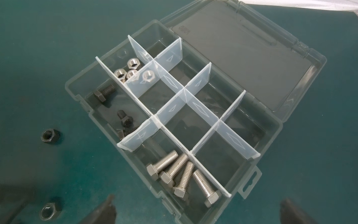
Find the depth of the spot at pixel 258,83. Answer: The camera is 0.328 metres from the spot at pixel 258,83.
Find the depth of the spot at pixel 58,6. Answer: The camera is 0.456 metres from the spot at pixel 58,6.
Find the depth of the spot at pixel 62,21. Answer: The camera is 0.433 metres from the spot at pixel 62,21.
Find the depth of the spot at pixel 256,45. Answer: The camera is 0.365 metres from the spot at pixel 256,45.
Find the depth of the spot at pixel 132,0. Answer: The camera is 0.449 metres from the spot at pixel 132,0.
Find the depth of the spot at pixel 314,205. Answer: The camera is 0.242 metres from the spot at pixel 314,205.
